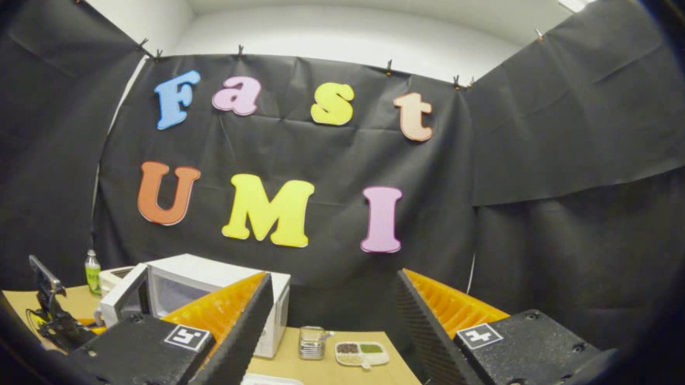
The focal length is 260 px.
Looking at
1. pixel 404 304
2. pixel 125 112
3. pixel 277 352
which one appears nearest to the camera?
pixel 404 304

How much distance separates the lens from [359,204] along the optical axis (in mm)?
986

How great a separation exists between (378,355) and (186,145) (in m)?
1.175

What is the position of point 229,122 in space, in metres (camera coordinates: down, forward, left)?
(-0.344, 0.967, 0.494)

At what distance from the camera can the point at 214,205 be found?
903 millimetres

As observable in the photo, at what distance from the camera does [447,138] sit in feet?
3.587

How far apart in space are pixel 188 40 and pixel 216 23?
12.22 inches

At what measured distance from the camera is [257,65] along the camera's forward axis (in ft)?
3.350

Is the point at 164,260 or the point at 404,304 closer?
the point at 404,304

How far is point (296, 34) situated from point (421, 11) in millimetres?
1242

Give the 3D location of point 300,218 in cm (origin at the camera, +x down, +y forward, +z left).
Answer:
(11.4, 95.4, 16.2)

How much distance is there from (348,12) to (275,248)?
6.995ft

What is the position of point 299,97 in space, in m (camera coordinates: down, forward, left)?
(-0.487, 1.031, 0.191)

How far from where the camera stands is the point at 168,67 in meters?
0.932

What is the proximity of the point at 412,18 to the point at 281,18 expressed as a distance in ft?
3.873

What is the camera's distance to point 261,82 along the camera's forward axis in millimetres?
1015

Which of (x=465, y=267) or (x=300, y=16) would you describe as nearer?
(x=465, y=267)

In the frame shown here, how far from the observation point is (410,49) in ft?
5.124

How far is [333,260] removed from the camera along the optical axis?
0.931m

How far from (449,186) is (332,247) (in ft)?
1.975

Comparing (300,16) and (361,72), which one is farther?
(300,16)

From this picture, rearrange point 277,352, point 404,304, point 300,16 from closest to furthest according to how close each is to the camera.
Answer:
point 404,304 → point 277,352 → point 300,16

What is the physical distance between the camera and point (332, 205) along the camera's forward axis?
980 millimetres
